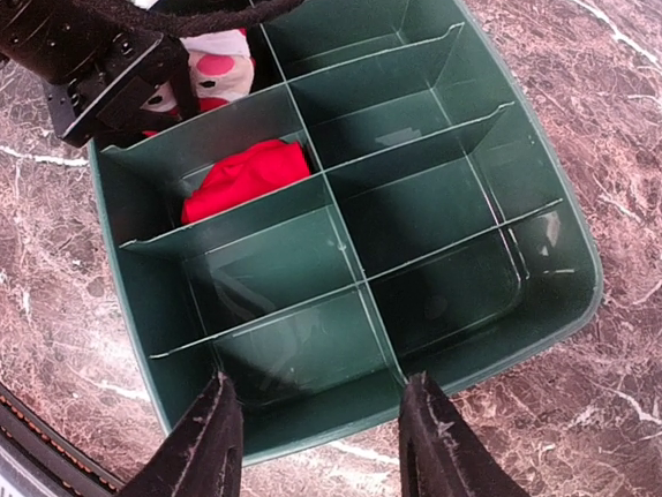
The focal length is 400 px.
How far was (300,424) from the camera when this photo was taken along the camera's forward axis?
0.187 metres

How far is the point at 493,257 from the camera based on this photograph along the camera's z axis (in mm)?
256

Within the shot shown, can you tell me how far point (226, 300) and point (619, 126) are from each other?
0.356 m

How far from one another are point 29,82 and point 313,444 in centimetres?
41.4

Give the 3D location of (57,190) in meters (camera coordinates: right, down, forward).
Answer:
(-0.229, -0.049, 0.274)

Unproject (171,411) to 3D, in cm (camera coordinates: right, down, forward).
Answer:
(-7.7, 7.9, 17.0)

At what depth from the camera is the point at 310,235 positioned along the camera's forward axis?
26.2cm

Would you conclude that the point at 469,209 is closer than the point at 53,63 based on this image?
No

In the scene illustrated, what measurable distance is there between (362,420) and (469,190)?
174 millimetres

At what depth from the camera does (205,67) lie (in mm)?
197

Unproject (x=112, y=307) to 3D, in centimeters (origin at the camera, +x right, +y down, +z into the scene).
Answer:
(-16.0, 4.3, 25.8)

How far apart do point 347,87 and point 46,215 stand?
26.1 cm

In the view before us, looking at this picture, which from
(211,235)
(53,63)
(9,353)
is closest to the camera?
(53,63)

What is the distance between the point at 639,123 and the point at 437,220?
0.233 m

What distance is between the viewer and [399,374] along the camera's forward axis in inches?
7.80

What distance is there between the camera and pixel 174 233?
0.658 ft

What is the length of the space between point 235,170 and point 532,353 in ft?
0.643

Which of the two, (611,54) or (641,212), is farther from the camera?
(611,54)

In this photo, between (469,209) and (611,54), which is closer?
(469,209)

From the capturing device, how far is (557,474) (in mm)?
232

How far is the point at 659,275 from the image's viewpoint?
254 mm

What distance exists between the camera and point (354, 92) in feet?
0.802

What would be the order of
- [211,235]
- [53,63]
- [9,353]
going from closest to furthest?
[53,63] < [211,235] < [9,353]
